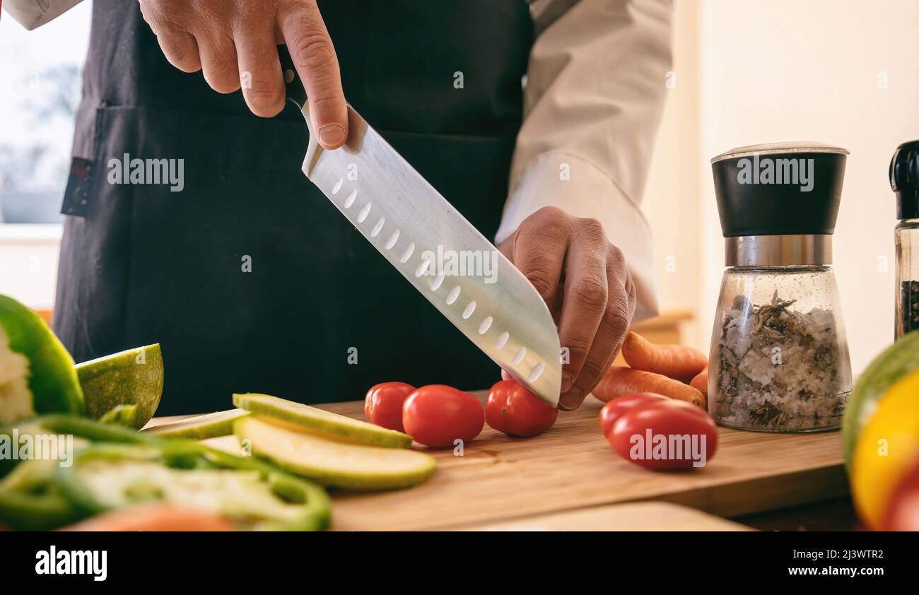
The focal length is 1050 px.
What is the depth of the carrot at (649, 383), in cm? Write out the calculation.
Opposite edges: (592, 391), (705, 397)
Physical size ≈ 5.6 cm
Size in pixels = √((705 - 592)² + (397 - 391)²) = 113 px
Distance from the camera = focal length · physical size / size in pixels = 1050 · 5.6 / 113 = 52.0 cm
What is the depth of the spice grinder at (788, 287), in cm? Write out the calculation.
Opposite edges: (779, 143), (779, 433)
Physical size ≈ 12.6 cm
Size in pixels = 433 - 143 = 290 px
Distance from the camera = focal length · physical size / size in pixels = 1050 · 12.6 / 290 = 45.6 cm
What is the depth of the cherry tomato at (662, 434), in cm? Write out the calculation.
Opposite edges: (607, 434), (718, 434)
Physical size ≈ 4.1 cm
Size in pixels = 718 - 607 = 111 px
Distance from the camera = focal length · physical size / size in pixels = 1050 · 4.1 / 111 = 38.8 cm
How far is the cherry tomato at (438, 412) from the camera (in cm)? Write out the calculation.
Opposite edges: (402, 416), (484, 416)
Physical size ≈ 3.4 cm
Size in pixels = 484 - 402 = 82 px
Distance from the camera = focal length · physical size / size in pixels = 1050 · 3.4 / 82 = 43.5 cm
